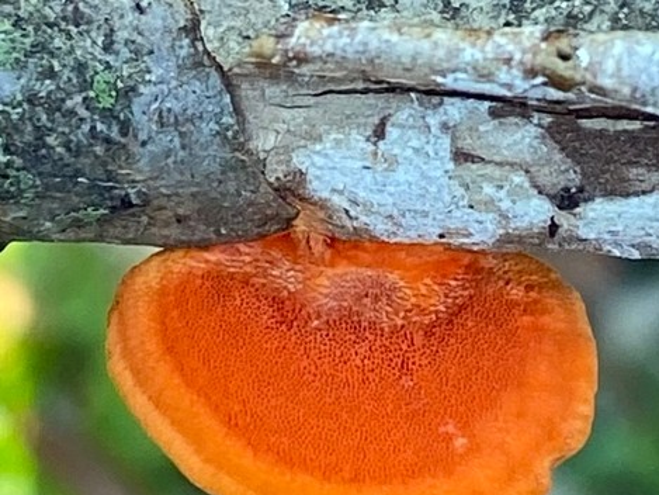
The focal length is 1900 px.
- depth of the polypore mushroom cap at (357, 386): 19.2 cm
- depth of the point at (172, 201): 17.9 cm
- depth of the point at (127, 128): 17.4 cm
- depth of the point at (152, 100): 17.3 cm
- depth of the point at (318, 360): 19.2 cm
